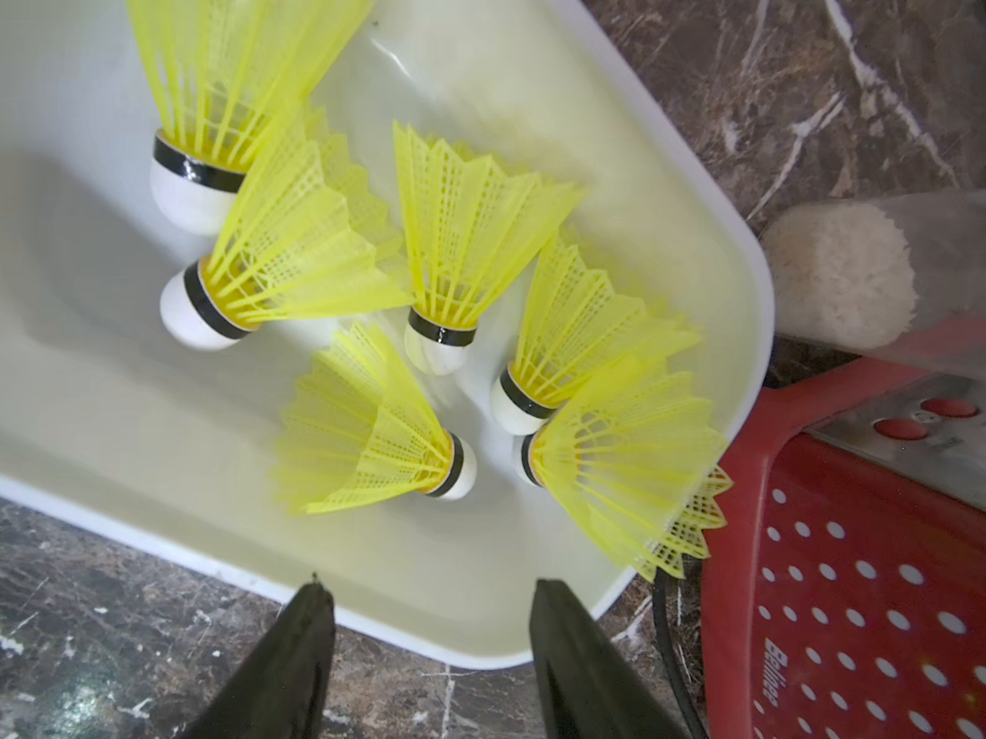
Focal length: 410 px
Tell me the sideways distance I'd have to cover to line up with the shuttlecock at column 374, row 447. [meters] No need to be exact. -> Something like 0.02 meters left.
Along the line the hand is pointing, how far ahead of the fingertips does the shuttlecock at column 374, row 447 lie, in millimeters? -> Around 51 millimeters to go.
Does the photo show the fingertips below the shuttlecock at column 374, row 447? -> Yes.
